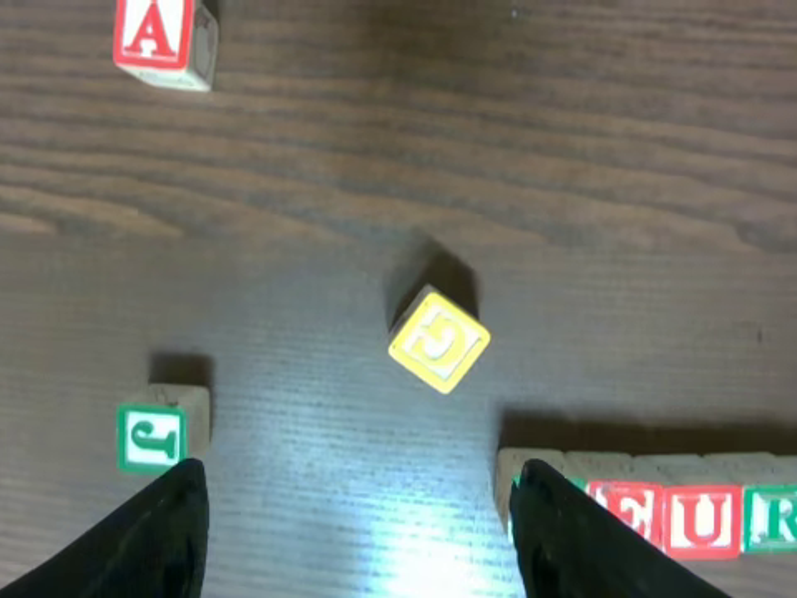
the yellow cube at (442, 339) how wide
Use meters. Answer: 0.033
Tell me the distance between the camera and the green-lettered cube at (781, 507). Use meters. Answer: 0.208
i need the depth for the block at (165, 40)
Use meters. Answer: 0.204
